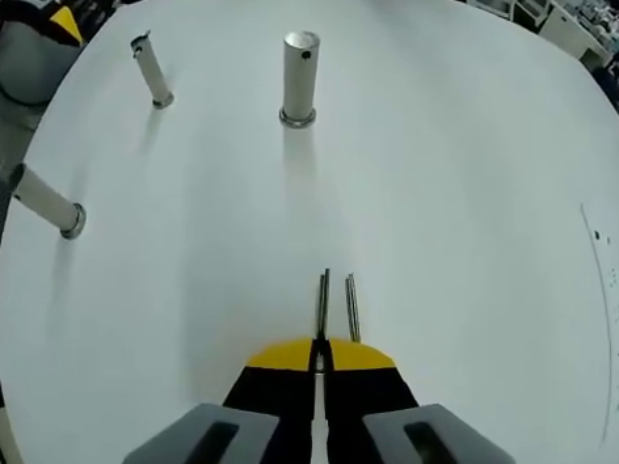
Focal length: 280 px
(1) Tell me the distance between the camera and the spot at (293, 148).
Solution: 17.4 cm.
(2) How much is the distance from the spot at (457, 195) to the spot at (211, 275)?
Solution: 16.5 cm.
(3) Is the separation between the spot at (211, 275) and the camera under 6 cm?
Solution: Nope.
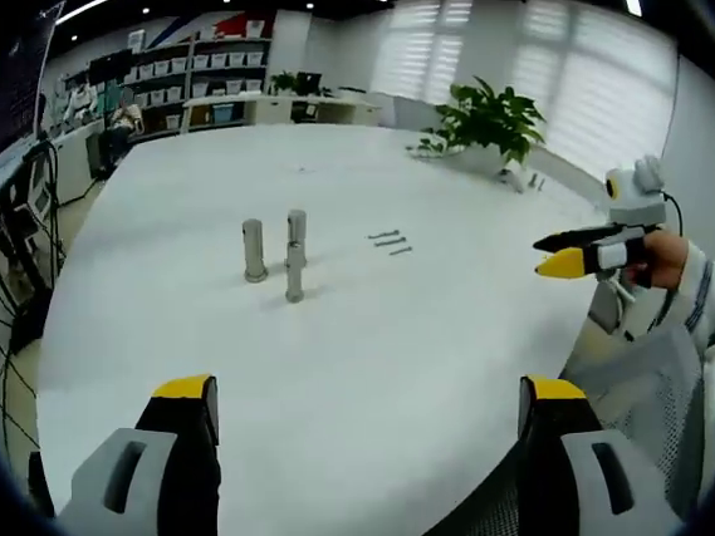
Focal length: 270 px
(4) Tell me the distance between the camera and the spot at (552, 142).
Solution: 170.6 cm.
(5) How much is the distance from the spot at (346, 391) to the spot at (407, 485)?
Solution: 8.9 cm.
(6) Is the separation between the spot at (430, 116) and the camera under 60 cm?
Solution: Nope.
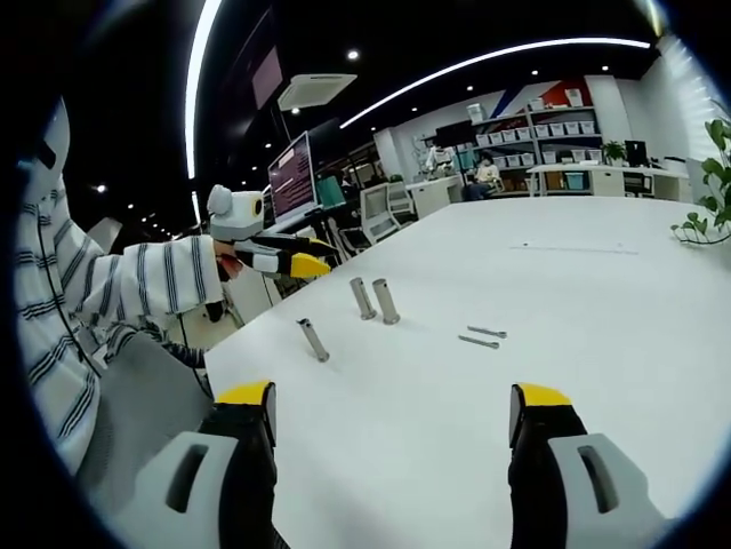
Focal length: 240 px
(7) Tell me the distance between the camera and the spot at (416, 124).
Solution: 510.8 cm.
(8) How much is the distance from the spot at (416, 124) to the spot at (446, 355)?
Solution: 632.3 cm.
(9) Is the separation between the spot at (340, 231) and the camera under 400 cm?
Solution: Yep.
